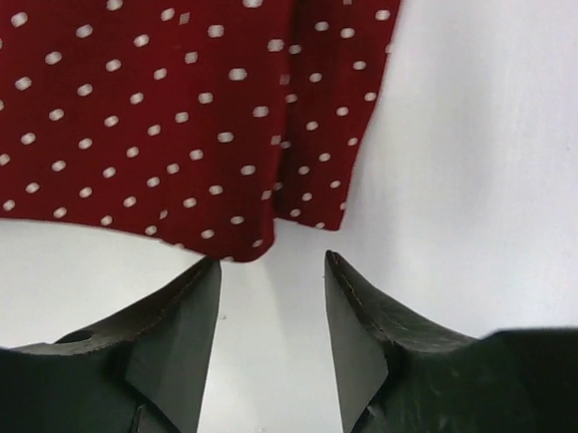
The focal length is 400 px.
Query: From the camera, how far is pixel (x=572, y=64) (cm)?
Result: roughly 14.5 centimetres
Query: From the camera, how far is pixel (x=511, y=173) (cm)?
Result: roughly 16.4 centimetres
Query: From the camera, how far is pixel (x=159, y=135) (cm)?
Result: roughly 14.7 centimetres
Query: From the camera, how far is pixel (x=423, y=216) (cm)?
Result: roughly 17.5 centimetres
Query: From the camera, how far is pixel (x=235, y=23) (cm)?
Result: roughly 12.1 centimetres
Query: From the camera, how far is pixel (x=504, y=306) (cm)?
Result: roughly 19.5 centimetres
